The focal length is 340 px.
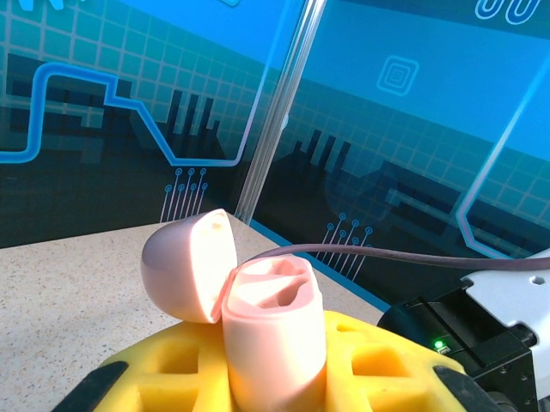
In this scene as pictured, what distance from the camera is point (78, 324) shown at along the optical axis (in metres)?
0.437

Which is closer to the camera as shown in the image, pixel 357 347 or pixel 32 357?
pixel 357 347

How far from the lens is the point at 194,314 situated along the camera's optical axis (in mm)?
67

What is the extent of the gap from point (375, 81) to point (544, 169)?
37.2 centimetres

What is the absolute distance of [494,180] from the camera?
2.123 ft

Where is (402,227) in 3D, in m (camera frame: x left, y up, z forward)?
(-0.288, -0.051, 0.754)

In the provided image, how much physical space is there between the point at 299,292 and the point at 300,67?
0.864 meters

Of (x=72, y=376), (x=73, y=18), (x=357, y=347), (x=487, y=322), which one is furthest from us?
(x=73, y=18)

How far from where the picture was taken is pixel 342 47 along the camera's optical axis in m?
0.789

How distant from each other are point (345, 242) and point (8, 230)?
0.675 metres

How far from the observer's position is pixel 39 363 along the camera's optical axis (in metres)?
0.371

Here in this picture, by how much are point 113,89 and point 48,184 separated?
0.614 ft

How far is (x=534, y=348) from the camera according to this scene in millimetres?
172

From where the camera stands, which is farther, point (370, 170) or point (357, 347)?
point (370, 170)

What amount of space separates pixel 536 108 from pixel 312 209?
0.505m

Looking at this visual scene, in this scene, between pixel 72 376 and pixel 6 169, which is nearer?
pixel 72 376

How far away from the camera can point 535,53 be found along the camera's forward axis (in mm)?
593

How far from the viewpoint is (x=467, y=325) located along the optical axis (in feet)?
0.642

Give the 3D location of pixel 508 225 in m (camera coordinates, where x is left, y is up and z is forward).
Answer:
(-0.452, -0.038, 0.641)

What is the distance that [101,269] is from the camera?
1.810 ft

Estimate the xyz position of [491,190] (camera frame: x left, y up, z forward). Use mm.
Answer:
(-427, 29, 651)

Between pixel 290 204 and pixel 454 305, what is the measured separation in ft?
2.337

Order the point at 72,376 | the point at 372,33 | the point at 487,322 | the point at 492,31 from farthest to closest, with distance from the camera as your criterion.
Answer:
the point at 372,33
the point at 492,31
the point at 72,376
the point at 487,322
